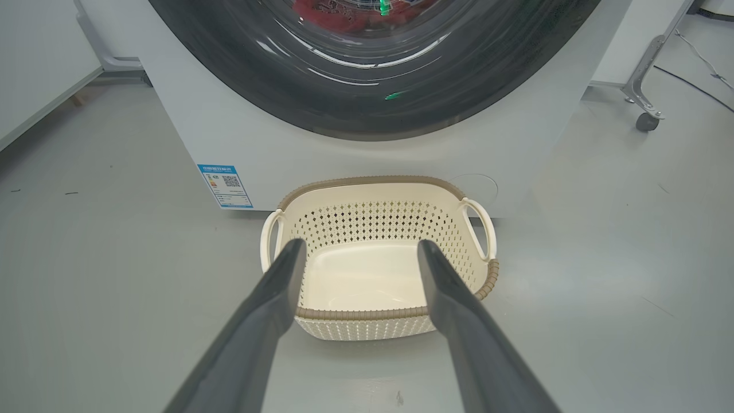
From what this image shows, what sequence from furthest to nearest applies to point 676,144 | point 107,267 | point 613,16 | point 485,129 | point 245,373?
1. point 676,144
2. point 107,267
3. point 485,129
4. point 613,16
5. point 245,373

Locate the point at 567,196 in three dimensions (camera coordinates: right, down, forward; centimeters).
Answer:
(47.4, -5.5, 65.0)

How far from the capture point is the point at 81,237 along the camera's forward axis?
21.59 inches

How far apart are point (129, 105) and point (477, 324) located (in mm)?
1252

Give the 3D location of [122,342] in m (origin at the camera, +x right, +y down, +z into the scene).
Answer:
(-0.380, 0.190, 0.417)

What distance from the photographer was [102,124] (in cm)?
83.2

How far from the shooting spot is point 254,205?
1.823ft

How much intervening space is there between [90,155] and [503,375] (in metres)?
1.06

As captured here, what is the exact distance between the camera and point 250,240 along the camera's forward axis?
55.1 centimetres

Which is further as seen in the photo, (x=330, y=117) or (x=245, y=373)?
(x=330, y=117)

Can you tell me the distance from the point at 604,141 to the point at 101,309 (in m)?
1.26

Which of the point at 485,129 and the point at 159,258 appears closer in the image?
the point at 485,129

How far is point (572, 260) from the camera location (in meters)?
0.53

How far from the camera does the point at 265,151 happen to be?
45.5 centimetres

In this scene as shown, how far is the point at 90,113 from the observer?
2.869 feet

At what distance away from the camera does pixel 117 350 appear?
0.41 meters

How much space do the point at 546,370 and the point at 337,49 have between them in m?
0.53

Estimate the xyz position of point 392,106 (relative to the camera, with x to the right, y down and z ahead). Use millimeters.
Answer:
(32, -143, 350)

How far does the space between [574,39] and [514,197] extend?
260 mm

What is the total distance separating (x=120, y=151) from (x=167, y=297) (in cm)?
53.8

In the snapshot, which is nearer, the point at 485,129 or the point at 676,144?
the point at 485,129

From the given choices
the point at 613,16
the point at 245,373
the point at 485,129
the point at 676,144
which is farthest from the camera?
the point at 676,144

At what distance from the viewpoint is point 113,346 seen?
412 mm
